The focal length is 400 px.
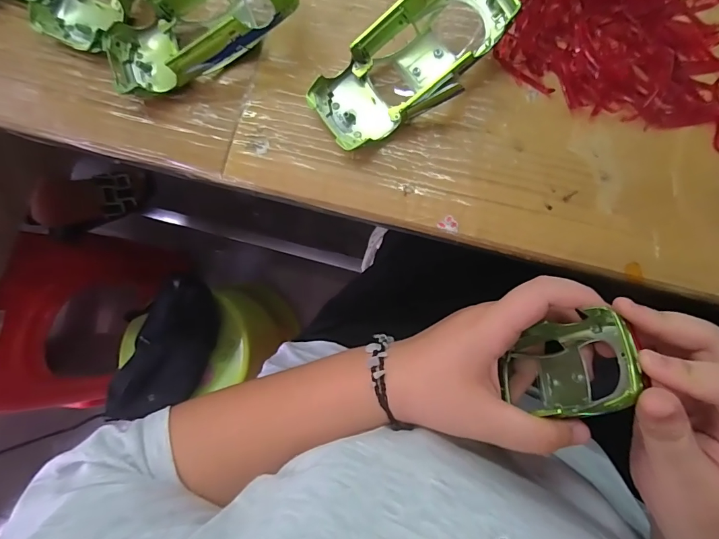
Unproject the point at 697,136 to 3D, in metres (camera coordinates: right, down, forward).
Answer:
(0.216, -0.085, 0.230)

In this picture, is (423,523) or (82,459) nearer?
(423,523)

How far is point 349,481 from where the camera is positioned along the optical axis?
0.691 ft

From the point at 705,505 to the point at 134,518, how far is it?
28.4cm

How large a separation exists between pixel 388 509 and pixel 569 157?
0.745ft

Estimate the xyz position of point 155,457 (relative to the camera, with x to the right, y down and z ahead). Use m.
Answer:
(-0.129, 0.119, 0.278)

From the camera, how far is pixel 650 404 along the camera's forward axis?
176 mm

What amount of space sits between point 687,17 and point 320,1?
247mm

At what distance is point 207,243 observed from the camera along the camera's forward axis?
137.3cm

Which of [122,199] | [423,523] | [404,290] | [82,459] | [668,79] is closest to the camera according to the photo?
[423,523]

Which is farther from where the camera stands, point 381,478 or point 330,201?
point 330,201

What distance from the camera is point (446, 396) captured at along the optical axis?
0.762 ft

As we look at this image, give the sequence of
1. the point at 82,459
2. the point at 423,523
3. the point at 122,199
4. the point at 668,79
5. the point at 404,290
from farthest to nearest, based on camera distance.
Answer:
the point at 122,199 → the point at 404,290 → the point at 82,459 → the point at 668,79 → the point at 423,523

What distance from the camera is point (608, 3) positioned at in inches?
9.28

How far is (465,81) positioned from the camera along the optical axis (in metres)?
0.249

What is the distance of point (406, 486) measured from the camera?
0.700ft

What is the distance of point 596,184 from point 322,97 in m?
0.183

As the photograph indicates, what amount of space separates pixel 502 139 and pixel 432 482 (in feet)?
0.672

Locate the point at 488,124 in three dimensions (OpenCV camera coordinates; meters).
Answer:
(0.085, -0.095, 0.246)

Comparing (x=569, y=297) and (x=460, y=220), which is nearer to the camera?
(x=569, y=297)

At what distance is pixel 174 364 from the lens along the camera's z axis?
0.763 m

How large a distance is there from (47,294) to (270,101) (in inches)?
27.16

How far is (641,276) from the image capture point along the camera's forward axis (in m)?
0.228
